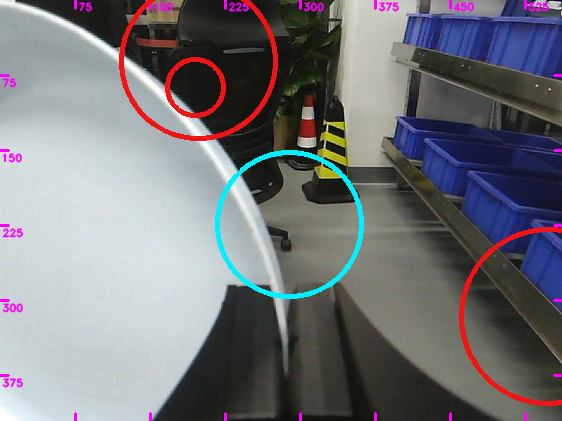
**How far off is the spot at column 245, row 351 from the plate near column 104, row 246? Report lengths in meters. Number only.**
0.081

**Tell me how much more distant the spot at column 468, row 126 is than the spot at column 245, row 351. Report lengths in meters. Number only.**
2.500

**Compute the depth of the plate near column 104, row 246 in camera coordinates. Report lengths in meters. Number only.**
0.145

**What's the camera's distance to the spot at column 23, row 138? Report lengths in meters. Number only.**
0.147

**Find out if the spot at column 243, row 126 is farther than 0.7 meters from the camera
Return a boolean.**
True

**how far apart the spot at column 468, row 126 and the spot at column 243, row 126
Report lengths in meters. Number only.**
1.515

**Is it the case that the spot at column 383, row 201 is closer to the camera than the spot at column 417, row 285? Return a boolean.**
False

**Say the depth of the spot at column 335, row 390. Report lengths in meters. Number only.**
0.077

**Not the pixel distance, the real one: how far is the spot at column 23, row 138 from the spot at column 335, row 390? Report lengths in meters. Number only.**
0.130

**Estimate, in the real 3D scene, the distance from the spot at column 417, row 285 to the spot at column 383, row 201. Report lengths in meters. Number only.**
0.906

